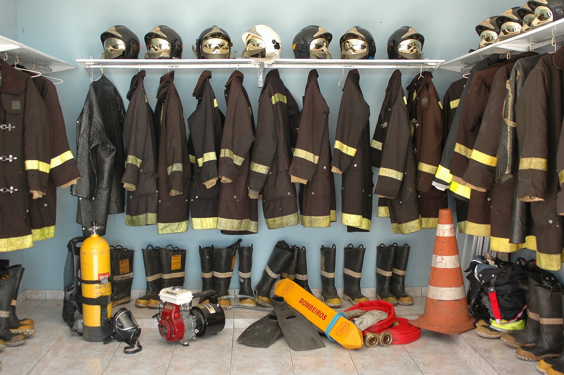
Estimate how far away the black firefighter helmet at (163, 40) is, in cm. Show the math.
Edges: (144, 42), (182, 42)
True size ≈ 30.2 cm
Size in the image = 182 − 144 = 38 px
Focal length ≈ 470 px
Distance from the camera = focal length × true size / size in the image = 470 × 30.2 / 38 = 373.5 cm
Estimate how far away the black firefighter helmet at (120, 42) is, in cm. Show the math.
Edges: (101, 42), (139, 42)
True size ≈ 30.4 cm
Size in the image = 139 − 101 = 38 px
Distance from the camera = focal length × true size / size in the image = 470 × 30.4 / 38 = 376.0 cm
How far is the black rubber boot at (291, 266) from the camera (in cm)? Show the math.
Edges: (293, 245), (289, 278)
True size ≈ 29.6 cm
Size in the image = √((293 − 289)² + (278 − 245)²) = 33 px
Distance from the camera = focal length × true size / size in the image = 470 × 29.6 / 33 = 421.6 cm
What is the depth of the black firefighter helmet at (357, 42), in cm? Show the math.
Edges: (339, 43), (375, 43)
True size ≈ 29.2 cm
Size in the image = 375 − 339 = 36 px
Distance from the camera = focal length × true size / size in the image = 470 × 29.2 / 36 = 381.2 cm
